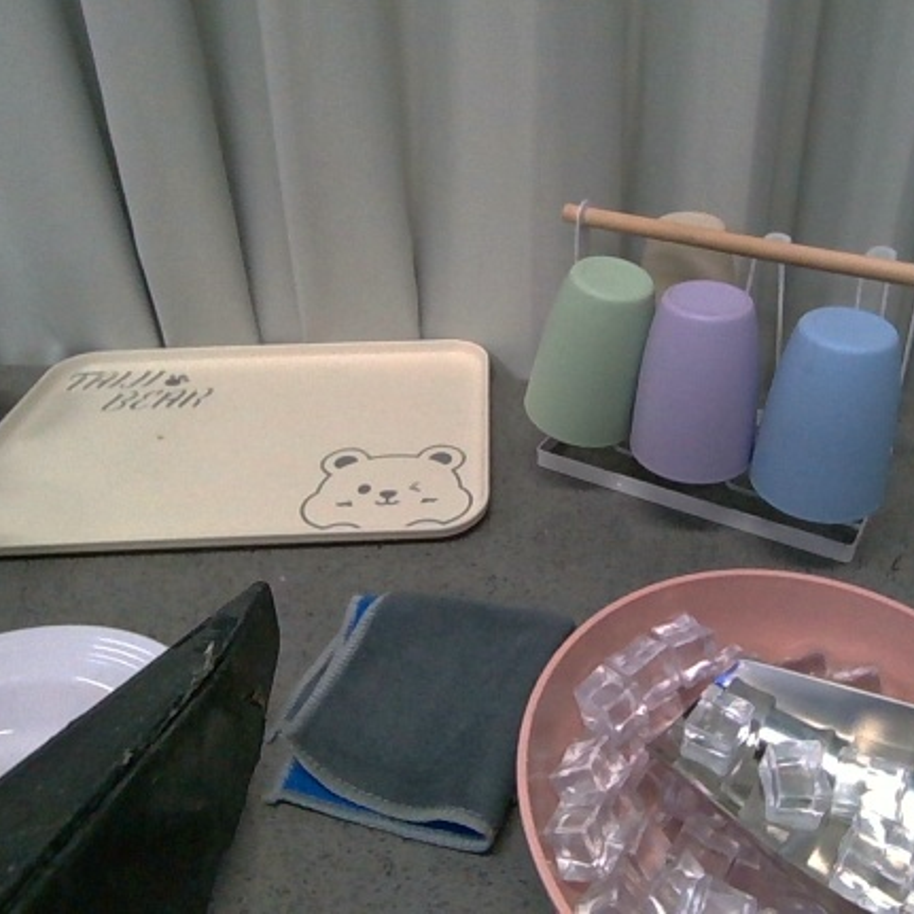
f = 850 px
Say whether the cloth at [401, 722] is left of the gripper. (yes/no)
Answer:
yes
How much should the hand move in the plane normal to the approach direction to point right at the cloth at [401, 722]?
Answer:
Left: 7.6 centimeters and down: 26.9 centimeters.
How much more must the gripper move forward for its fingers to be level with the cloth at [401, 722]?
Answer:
Approx. 20.8 centimeters.
